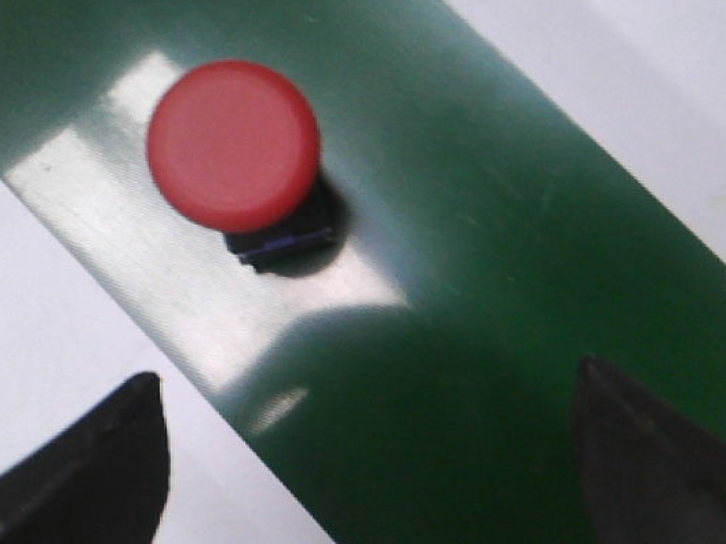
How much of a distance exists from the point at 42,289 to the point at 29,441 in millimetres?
62

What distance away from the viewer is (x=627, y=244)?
0.708 ft

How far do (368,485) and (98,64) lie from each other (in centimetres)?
16.3

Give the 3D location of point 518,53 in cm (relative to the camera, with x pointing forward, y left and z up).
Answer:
(29.5, -6.9, 9.6)

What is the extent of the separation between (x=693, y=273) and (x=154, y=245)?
17.1cm

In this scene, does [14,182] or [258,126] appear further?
[14,182]

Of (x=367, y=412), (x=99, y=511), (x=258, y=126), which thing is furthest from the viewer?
(x=367, y=412)

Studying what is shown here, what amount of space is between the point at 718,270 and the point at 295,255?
5.26 inches

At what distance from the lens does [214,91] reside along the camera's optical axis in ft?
0.45

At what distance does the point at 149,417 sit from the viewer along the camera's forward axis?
0.343 ft

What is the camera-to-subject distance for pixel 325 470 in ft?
0.69

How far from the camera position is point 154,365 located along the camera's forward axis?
0.28 m

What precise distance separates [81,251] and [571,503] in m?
0.17

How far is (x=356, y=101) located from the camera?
0.22 metres

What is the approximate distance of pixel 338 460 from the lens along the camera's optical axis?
0.21 m

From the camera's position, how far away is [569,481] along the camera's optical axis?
211 millimetres

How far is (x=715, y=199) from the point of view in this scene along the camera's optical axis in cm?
28.9

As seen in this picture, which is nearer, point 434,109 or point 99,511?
point 99,511

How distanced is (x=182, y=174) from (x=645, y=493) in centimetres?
9.9

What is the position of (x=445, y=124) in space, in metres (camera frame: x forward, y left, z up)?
(0.219, -0.027, 0.048)

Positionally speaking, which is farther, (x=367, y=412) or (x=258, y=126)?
(x=367, y=412)

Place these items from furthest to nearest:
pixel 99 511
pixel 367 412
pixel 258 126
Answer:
1. pixel 367 412
2. pixel 258 126
3. pixel 99 511

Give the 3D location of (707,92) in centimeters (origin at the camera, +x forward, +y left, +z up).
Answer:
(29.4, -15.0, 7.8)
